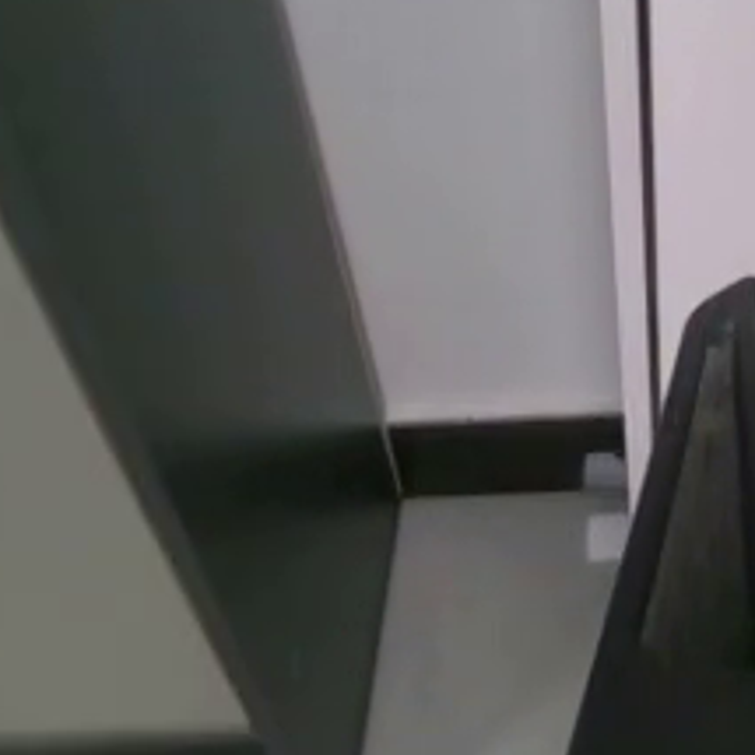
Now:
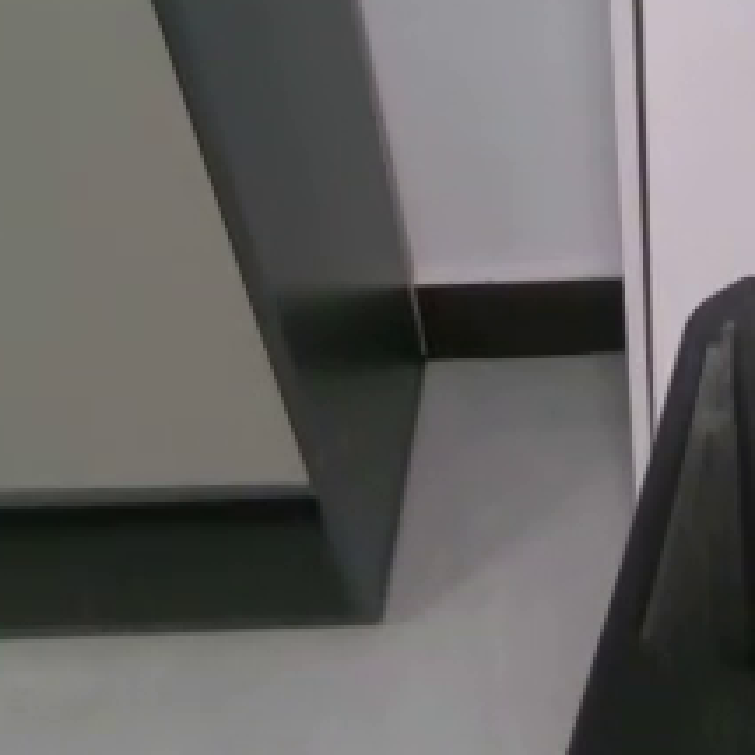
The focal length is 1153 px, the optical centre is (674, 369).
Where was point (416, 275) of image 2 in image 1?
[387, 411]
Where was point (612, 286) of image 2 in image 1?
[612, 418]
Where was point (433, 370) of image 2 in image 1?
[410, 512]
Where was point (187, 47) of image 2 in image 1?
[64, 277]
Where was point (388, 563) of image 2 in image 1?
out of view
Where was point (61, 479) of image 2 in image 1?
out of view
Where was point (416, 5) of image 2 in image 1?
[381, 122]
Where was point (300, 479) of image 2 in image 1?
[242, 721]
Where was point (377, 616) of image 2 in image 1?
out of view
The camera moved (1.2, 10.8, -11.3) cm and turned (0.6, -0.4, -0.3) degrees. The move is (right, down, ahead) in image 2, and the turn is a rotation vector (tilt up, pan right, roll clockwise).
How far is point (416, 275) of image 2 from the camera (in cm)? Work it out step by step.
Match in image 1: (387, 411)
Lens distortion: small
Without the rotation = (387, 411) rotated by (-0.6, 0.4, 0.3) degrees = (395, 422)
Disparity in y = 422 − 275 = 147 px
Pixels from centre = 422 − 369 = 53 px
Depth = (focal length × move down − pixels from centre × move ahead) ÷ disparity = (1153 × 10.8 − 53 × (-11.3)) ÷ 147 = (12452.4 − (-598.9)) ÷ 147 = 13051.3 ÷ 147 = 88.8 cm
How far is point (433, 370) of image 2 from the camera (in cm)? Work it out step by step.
Match in image 1: (410, 512)
Lens distortion: small
Without the rotation = (410, 512) rotated by (-0.6, 0.4, 0.3) degrees = (417, 523)
Disparity in y = 523 − 370 = 153 px
Pixels from centre = 523 − 369 = 154 px
Depth = (focal length × move down − pixels from centre × move ahead) ÷ disparity = (1153 × 10.8 − 154 × (-11.3)) ÷ 153 = (12452.4 − (-1740.2)) ÷ 153 = 14192.6 ÷ 153 = 92.8 cm
